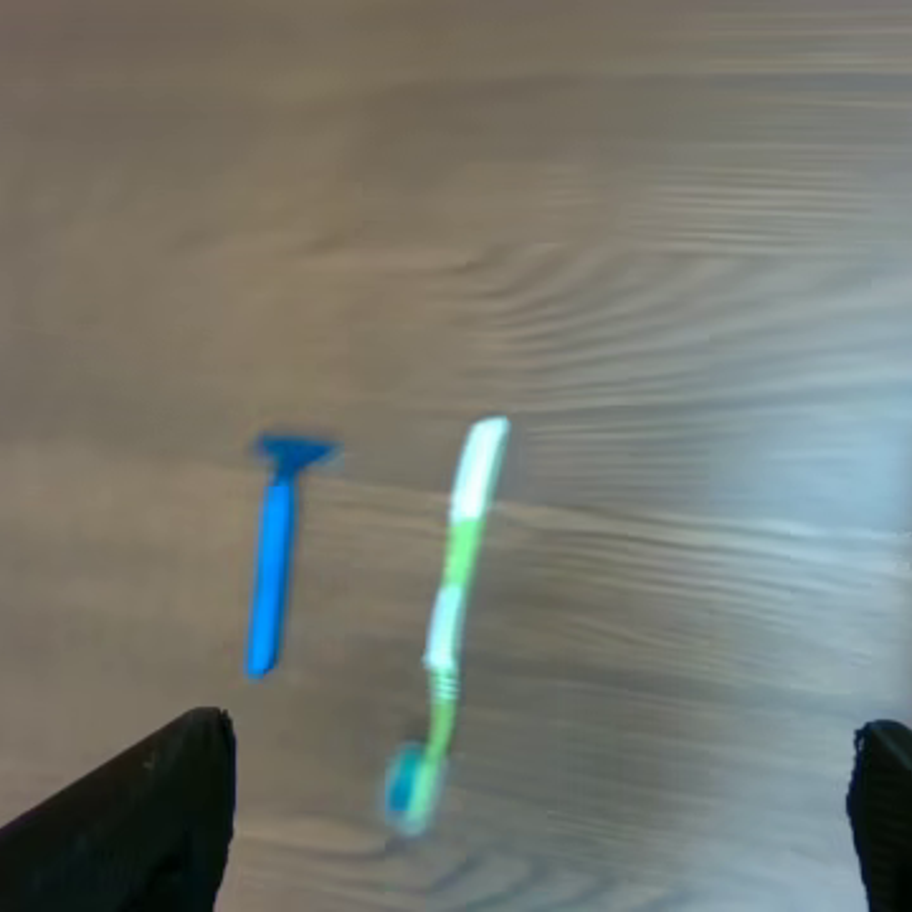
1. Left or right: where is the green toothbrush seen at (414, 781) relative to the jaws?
left
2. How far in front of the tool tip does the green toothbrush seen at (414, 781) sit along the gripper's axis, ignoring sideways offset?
approximately 205 millimeters
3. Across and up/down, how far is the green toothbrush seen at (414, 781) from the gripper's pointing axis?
62 millimeters to the left, 229 millimeters down
